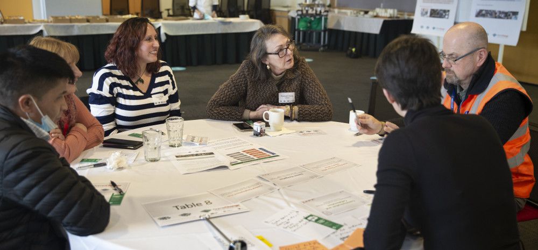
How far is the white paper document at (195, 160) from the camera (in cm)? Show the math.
Opposite edges: (171, 162), (223, 156)
Real size across the view ≈ 21.4 cm
Size in pixels = √((223 − 171)² + (162 − 156)²) = 52 px
Focal length ≈ 470 px
Distance = focal length × real size / size in pixels = 470 × 21.4 / 52 = 193.4 cm
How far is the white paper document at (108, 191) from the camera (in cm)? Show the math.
Opposite edges: (93, 185), (129, 183)
Real size across the view ≈ 12.6 cm
Size in pixels = √((129 − 93)² + (185 − 183)²) = 36 px
Distance = focal length × real size / size in pixels = 470 × 12.6 / 36 = 164.5 cm
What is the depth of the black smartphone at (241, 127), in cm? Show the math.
Opposite edges: (232, 123), (252, 128)
Real size across the view ≈ 10.7 cm
Size in pixels = √((252 − 232)² + (128 − 123)²) = 21 px
Distance = focal length × real size / size in pixels = 470 × 10.7 / 21 = 239.5 cm
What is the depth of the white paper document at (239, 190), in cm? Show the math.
Opposite edges: (209, 192), (276, 189)
Real size across the view ≈ 23.2 cm
Size in pixels = √((276 − 209)² + (192 − 189)²) = 67 px
Distance = focal length × real size / size in pixels = 470 × 23.2 / 67 = 162.7 cm
